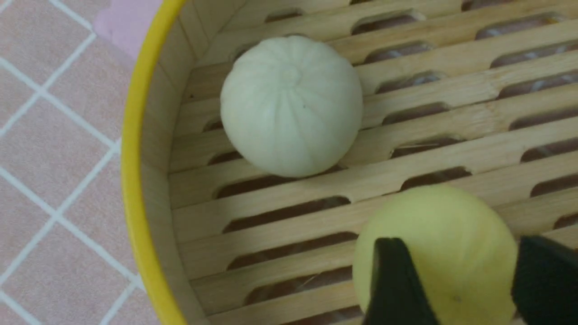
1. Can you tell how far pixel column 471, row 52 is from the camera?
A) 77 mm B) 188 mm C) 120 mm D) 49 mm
B
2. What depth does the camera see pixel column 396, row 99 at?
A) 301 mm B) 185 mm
B
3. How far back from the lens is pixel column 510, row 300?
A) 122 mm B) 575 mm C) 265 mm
A
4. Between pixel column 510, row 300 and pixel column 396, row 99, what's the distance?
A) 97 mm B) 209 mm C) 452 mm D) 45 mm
A
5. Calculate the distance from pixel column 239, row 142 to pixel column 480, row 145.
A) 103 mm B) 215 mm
A
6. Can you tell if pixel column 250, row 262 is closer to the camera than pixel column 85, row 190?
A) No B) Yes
B
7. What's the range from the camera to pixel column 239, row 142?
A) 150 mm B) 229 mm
A
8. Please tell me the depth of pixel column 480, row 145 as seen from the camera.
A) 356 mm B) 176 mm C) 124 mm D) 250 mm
B
